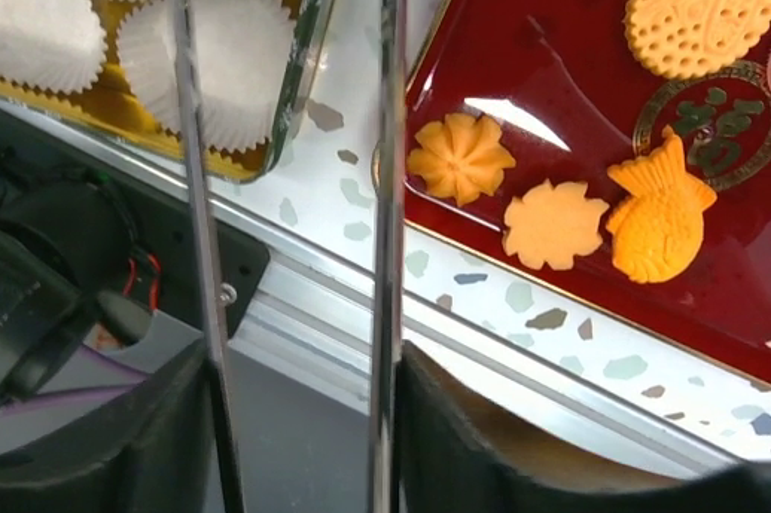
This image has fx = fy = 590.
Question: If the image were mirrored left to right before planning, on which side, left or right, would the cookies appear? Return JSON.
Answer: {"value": "left"}

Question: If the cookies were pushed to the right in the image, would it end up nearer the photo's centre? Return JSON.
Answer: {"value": "no"}

